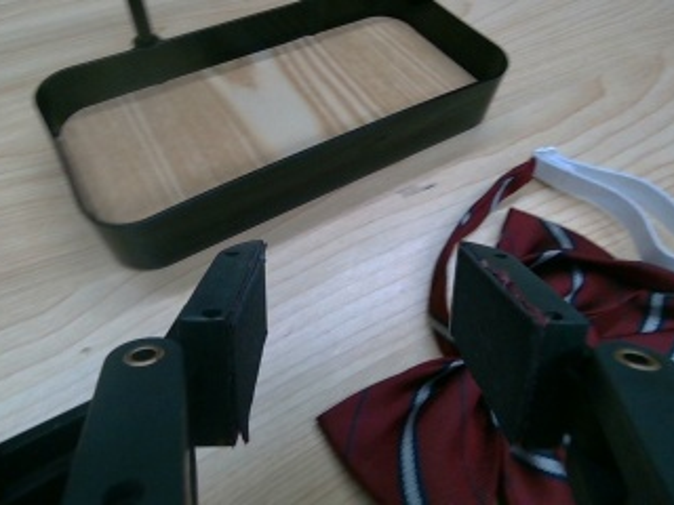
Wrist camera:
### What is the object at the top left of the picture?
It is a dark rectangular tray with rounded corners and a wood-look base.

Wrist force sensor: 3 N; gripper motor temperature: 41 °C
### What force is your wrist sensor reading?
3 N

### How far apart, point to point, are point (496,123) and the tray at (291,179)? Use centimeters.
12.0

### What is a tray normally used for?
Holding or carrying small items.

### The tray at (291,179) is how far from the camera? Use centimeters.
18.1

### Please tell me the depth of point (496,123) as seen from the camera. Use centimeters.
23.7

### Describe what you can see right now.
Your two dark gripper fingers are over a light wooden surface, with a dark-rimmed tray behind them and a dark red striped cloth item with a white strap on the right.

